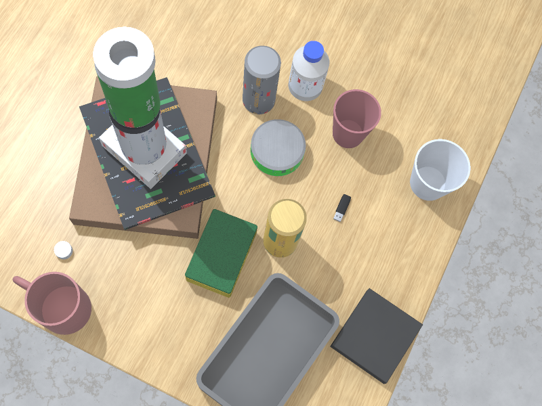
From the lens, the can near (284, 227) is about 100.1 centimetres away.
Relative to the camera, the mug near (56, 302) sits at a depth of 108.1 centimetres.
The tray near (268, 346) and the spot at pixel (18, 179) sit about 45.8 centimetres from each other.
